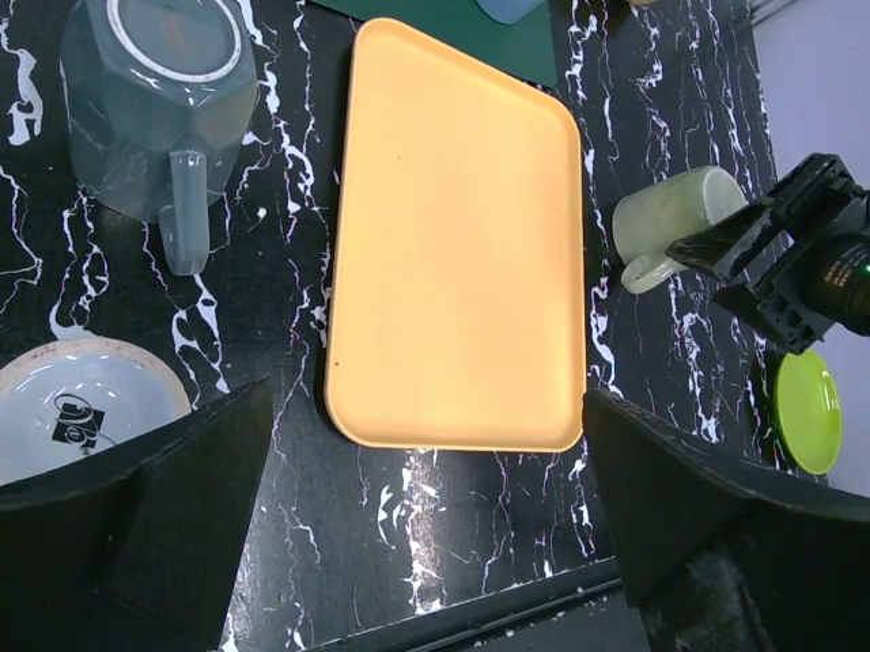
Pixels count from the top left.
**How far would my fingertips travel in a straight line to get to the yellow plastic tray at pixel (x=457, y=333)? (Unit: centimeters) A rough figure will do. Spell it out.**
twenty-four centimetres

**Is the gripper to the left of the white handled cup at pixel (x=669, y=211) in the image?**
yes

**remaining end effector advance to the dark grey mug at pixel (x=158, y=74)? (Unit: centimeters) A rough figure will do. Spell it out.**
twelve centimetres

